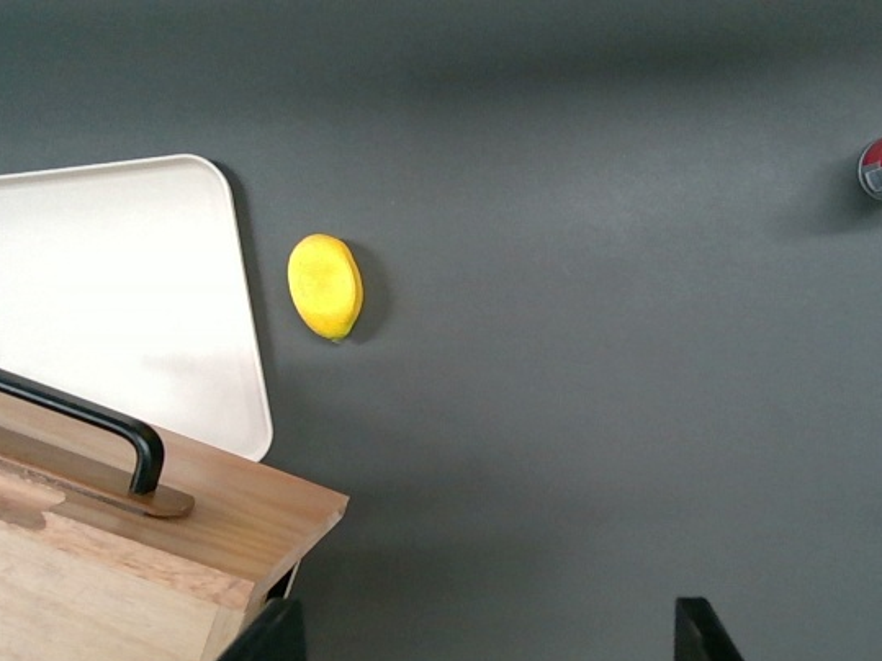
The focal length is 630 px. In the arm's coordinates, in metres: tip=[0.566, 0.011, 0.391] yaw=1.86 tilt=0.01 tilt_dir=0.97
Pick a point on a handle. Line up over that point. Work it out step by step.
Handle: at (149, 449)
Going straight down, the gripper lands at: (510, 389)
Offset right in the picture ~ -0.167 m
Offset up in the picture ~ 0.010 m (measured parallel to the ground, though from here the point appears below the landing spot)
Picture right, in the arm's axes = (cos(yaw), sin(yaw)) = (cos(1.86), sin(1.86)) = (-0.285, 0.958)
Picture up, in the arm's axes = (-sin(yaw), cos(yaw)) = (-0.958, -0.285)
Move = offset right * picture right + offset up * picture up = -0.167 * (-0.285, 0.958) + 0.010 * (-0.958, -0.285) = (0.038, -0.163) m
New position = tip + move = (0.566, 0.011) + (0.038, -0.163) = (0.604, -0.152) m
Length of the move = sqrt(0.038**2 + (-0.163)**2) = 0.167 m
Lined up before moving (within 0.02 m)? 0.167 >= 0.02, so no
